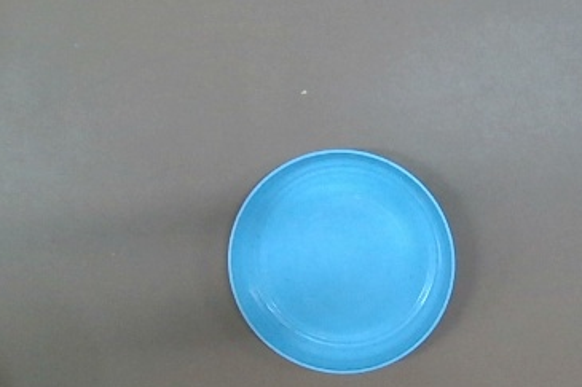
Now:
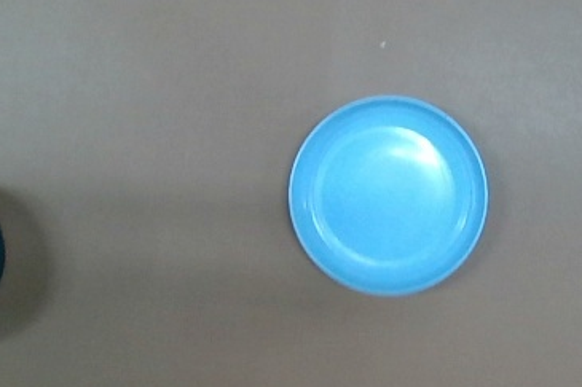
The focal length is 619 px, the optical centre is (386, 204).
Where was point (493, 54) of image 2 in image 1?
[430, 79]
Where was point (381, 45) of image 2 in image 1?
[302, 93]
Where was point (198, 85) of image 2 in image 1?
[109, 176]
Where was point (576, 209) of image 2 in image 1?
[557, 235]
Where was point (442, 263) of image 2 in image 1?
[418, 325]
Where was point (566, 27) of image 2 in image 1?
[506, 33]
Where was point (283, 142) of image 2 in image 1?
[215, 222]
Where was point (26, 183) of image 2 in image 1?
out of view
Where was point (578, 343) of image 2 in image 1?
out of view
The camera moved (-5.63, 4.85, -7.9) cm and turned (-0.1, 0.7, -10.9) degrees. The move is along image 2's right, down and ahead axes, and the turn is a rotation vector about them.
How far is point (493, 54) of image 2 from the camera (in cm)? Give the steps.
In image 1: (430, 79)
Lens distortion: small
With the camera's turn undone = (430, 79) rotated by (0.1, -0.7, 10.9) degrees = (445, 88)
Shift in x = 445 − 493 = -48 px
Pixels from centre = 445 − 386 = 59 px
Depth = (focal length × move right − pixels from centre × move ahead) / shift = (619 × (-5.63) − 59 × (-7.9)) / (-48) = (-3484.97 − (-466.1)) / (-48) = -3018.87 / (-48) = 62.9 cm
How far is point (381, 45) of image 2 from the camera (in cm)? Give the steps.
In image 1: (302, 93)
Lens distortion: small
With the camera's turn undone = (302, 93) rotated by (0.1, -0.7, 10.9) degrees = (317, 77)
Shift in x = 317 − 381 = -64 px
Pixels from centre = 317 − 386 = -69 px
Depth = (focal length × move right − pixels from centre × move ahead) / shift = (619 × (-5.63) − (-69) × (-7.9)) / (-64) = (-3484.97 − 545.1) / (-64) = -4030.07 / (-64) = 63.0 cm
